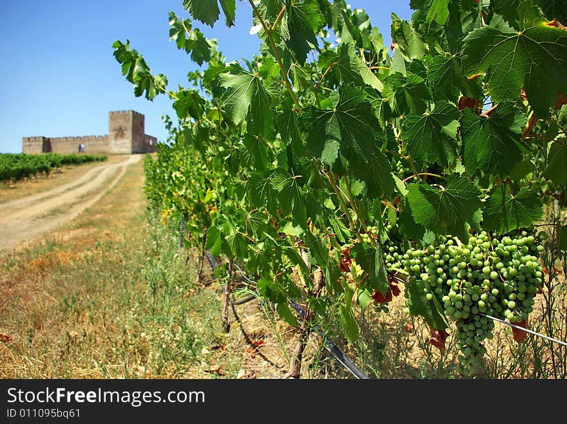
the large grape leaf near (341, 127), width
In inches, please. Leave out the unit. 5
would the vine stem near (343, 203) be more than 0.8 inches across Nope.
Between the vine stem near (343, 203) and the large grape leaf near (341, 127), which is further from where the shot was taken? vine stem
